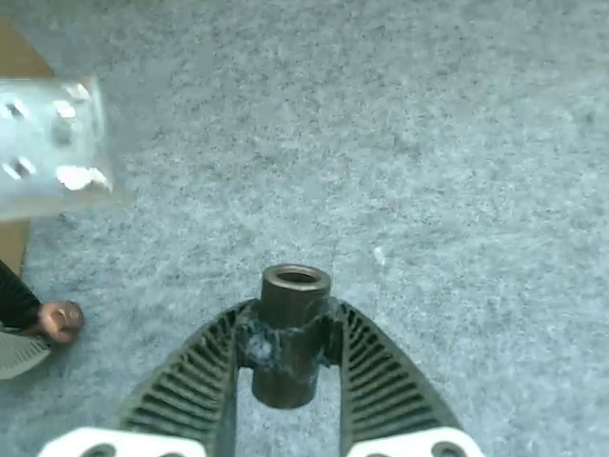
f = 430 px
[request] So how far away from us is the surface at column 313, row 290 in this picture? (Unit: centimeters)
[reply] 10.5 cm.
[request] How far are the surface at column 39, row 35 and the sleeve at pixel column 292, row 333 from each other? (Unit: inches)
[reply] 11.7 in.
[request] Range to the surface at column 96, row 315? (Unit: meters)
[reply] 0.202 m.
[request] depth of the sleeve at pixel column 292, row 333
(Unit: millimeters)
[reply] 105 mm.
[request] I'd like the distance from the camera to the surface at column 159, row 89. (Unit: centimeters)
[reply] 25.5 cm.
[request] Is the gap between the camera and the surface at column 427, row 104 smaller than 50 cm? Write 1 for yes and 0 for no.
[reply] 1
